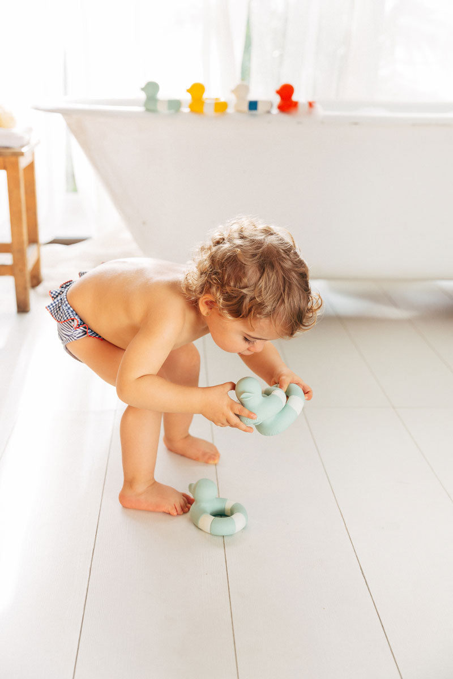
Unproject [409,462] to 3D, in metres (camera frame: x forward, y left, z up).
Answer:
(1.39, -0.38, -0.26)

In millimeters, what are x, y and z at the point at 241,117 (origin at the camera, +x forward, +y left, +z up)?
(1812, -41, 608)

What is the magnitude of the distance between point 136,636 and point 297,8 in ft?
7.68

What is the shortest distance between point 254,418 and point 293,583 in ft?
0.89

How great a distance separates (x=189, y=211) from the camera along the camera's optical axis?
1943 mm

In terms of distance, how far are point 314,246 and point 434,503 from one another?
3.17ft

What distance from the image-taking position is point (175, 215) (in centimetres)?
195

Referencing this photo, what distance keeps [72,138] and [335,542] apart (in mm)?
2109

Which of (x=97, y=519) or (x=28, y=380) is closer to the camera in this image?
(x=97, y=519)

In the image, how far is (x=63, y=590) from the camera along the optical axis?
101cm

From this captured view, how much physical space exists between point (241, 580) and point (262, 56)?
2.13m

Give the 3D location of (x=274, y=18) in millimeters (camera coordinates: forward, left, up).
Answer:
(2523, -182, 1225)

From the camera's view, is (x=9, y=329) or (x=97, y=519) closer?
(x=97, y=519)

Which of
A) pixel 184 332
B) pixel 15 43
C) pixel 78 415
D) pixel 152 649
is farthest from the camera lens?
pixel 15 43

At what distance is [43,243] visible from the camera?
8.84 ft

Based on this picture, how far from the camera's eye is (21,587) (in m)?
1.01

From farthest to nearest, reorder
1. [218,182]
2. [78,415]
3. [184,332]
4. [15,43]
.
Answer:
[15,43] → [218,182] → [78,415] → [184,332]

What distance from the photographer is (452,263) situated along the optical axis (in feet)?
6.73

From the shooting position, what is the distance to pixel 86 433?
1439mm

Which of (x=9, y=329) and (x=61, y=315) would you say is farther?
(x=9, y=329)

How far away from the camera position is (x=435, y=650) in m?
0.94

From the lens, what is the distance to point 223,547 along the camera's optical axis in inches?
44.2

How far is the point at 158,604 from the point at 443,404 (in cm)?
93
